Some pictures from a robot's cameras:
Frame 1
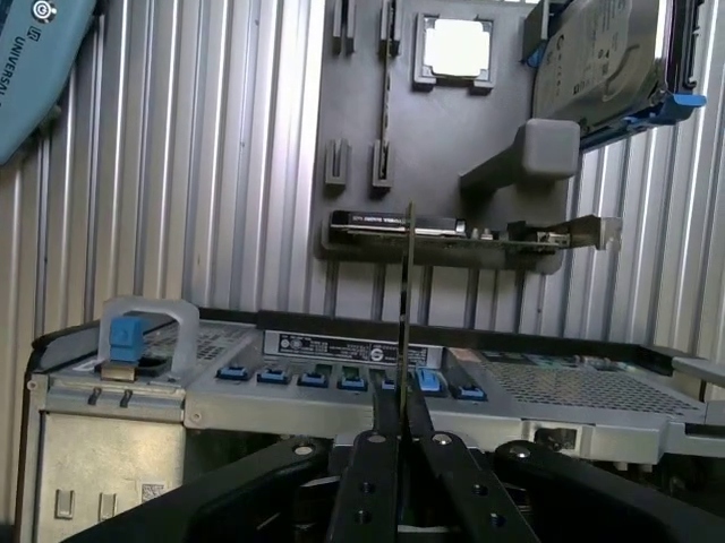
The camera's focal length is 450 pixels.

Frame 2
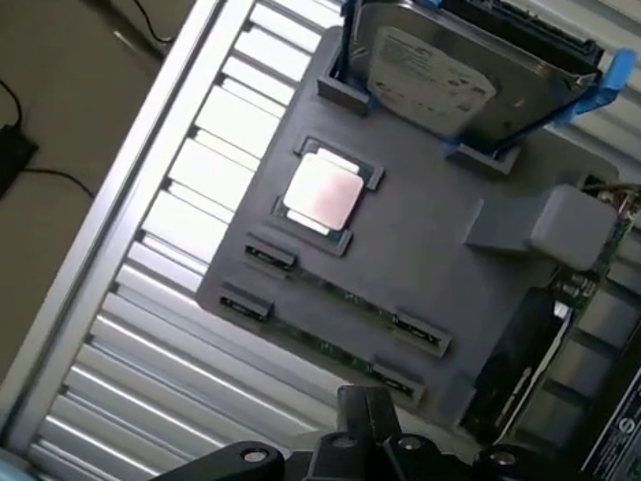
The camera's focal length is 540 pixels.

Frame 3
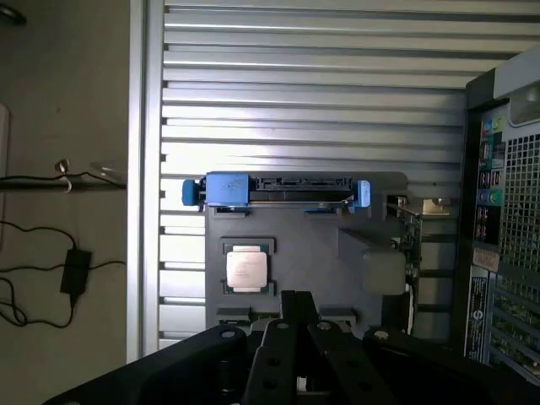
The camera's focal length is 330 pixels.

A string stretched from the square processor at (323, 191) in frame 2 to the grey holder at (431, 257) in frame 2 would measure 0.08 meters.
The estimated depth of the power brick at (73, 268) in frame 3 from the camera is 1.23 meters.
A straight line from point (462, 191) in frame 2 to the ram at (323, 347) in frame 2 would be 0.14 meters long.
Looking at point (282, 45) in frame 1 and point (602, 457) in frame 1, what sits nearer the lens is point (602, 457) in frame 1.
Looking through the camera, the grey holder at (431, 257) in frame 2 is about 0.36 meters away.
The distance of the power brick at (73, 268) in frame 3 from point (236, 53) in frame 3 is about 1.18 meters.
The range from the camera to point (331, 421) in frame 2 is 0.37 meters.
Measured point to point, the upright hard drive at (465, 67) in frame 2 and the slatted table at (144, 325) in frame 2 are 0.26 meters apart.
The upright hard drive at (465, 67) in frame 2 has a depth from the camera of 0.24 meters.
